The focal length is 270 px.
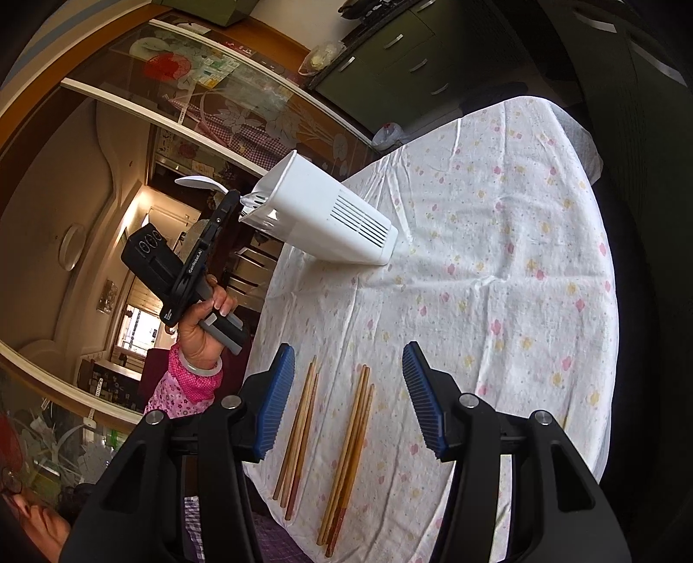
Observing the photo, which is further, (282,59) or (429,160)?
(282,59)

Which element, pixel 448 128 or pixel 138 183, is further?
pixel 138 183

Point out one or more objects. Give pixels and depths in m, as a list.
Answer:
- desk (498, 269): 0.198 m
- utensil holder (329, 221): 0.257 m
- chopsticks (347, 455): 0.240 m

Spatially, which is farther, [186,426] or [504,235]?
[504,235]

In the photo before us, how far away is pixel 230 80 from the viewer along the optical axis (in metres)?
1.095

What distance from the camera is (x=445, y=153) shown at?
11.78 inches

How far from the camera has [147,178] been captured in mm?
3266

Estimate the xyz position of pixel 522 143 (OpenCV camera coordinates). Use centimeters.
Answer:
(19.1, -15.2, 20.7)

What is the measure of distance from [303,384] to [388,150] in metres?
1.720

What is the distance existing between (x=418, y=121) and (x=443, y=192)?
1752 mm

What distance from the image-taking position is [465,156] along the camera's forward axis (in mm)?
269

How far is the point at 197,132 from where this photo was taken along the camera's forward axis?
955 mm

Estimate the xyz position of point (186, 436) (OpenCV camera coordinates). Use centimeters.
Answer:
(-4.6, 4.4, 5.9)

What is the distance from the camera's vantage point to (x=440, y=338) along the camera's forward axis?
0.221 metres

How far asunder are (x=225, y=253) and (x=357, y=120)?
4.662ft

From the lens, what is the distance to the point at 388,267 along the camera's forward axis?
12.19 inches

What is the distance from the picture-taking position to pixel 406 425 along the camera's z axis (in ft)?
0.686

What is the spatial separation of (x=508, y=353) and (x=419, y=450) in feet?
0.356
